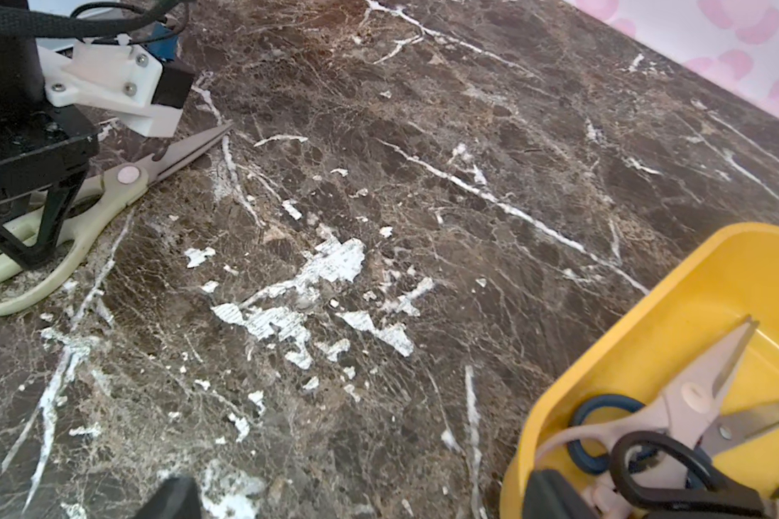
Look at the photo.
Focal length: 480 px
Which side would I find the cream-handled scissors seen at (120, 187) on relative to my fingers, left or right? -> Left
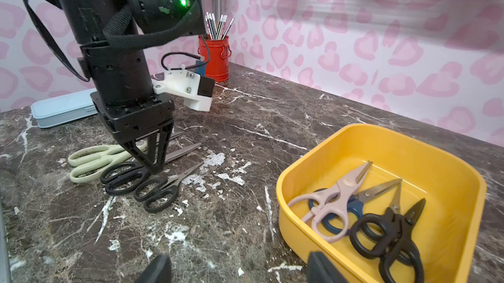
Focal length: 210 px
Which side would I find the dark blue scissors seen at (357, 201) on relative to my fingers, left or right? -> Right
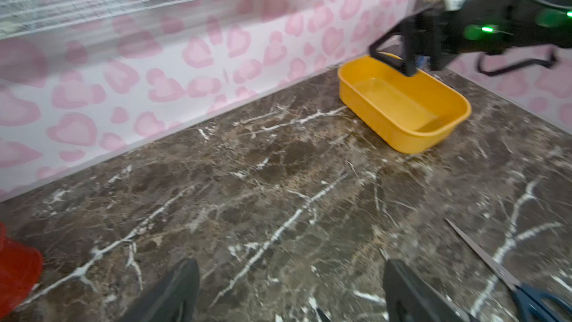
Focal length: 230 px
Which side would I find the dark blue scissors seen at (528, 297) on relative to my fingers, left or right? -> Right
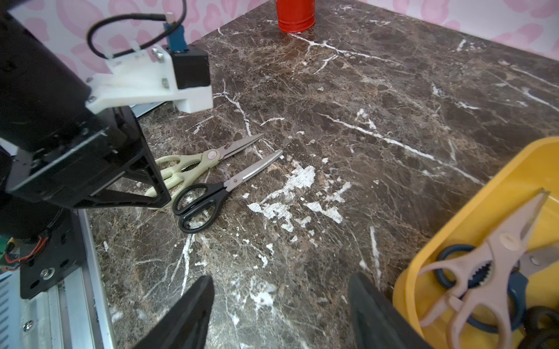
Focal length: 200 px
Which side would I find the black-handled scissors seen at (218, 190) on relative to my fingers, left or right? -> Left
